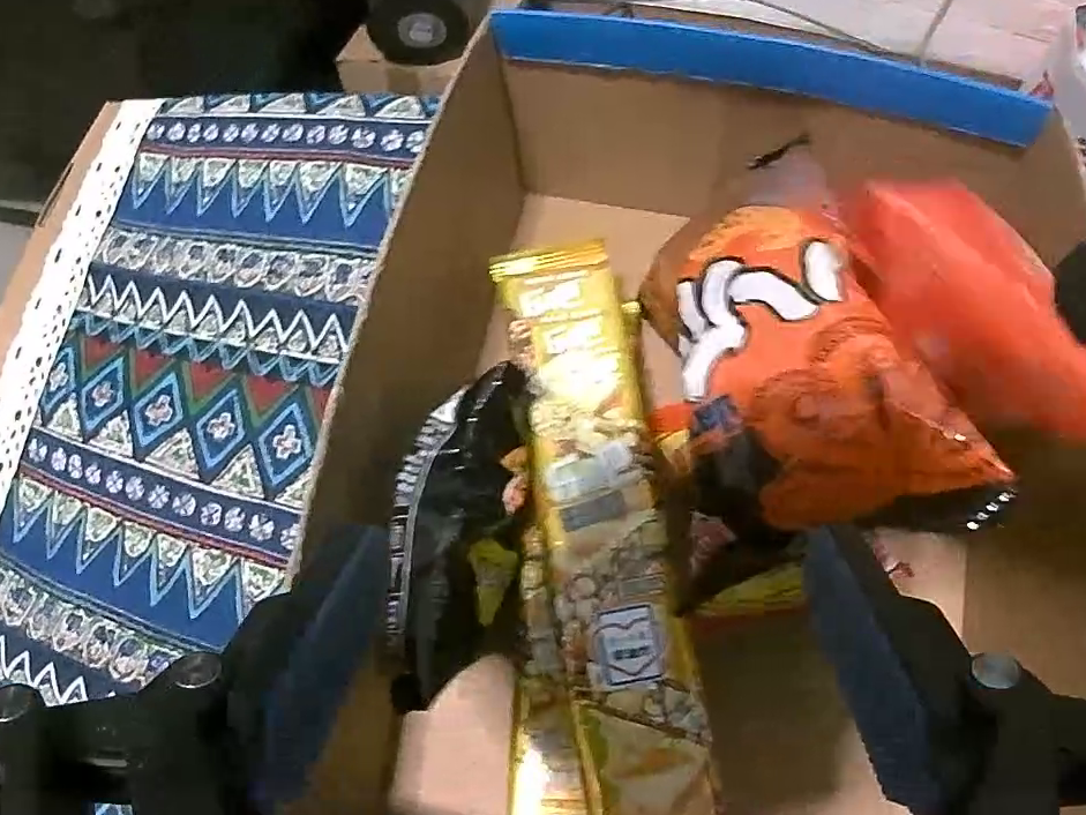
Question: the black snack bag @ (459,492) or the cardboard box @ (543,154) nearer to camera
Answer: The black snack bag.

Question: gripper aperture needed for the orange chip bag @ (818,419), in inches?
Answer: 2.5 in.

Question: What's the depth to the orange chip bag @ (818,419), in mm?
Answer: 172 mm.

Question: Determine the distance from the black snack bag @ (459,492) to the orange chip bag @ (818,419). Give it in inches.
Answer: 3.9 in.

